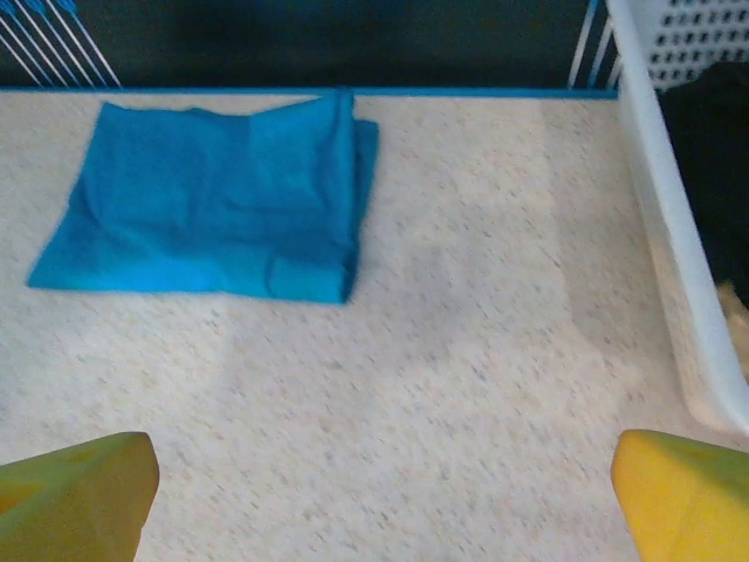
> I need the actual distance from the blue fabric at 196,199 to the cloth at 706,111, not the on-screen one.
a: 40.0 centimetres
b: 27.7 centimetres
a
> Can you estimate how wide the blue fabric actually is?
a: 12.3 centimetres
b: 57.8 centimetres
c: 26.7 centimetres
c
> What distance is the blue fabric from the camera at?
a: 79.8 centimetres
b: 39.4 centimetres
b
